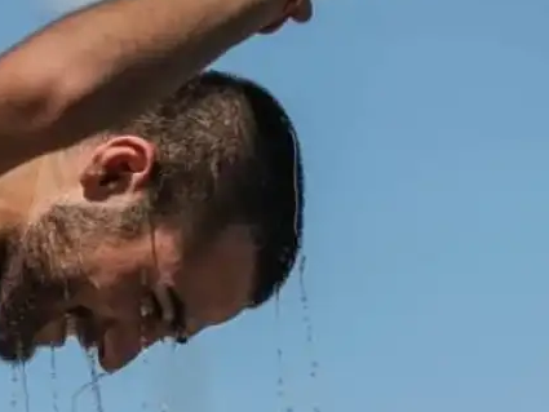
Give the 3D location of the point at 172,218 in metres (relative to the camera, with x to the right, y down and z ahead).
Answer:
(-0.19, 0.02, 8.87)

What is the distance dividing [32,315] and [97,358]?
51cm

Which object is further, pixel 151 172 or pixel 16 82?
pixel 151 172

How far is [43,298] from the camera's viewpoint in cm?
880

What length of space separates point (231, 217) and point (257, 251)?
0.14 metres

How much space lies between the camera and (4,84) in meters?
7.37

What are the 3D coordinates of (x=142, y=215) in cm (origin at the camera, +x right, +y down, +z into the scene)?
(-24, 2, 881)

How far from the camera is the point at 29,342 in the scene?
913 centimetres

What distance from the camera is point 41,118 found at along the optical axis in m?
7.38

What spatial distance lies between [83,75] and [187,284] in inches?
63.6

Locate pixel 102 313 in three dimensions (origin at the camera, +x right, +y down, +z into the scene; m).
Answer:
(-0.32, 0.20, 8.96)

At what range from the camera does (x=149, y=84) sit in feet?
24.7

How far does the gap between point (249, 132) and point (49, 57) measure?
5.59 ft

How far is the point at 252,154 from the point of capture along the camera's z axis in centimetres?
905

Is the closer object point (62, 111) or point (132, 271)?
point (62, 111)

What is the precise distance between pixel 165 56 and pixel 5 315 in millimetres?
1509

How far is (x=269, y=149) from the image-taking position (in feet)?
30.0

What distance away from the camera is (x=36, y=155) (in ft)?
24.7

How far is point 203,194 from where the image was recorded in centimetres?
892

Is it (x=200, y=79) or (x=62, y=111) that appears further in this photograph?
(x=200, y=79)

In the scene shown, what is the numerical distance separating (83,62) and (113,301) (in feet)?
5.10
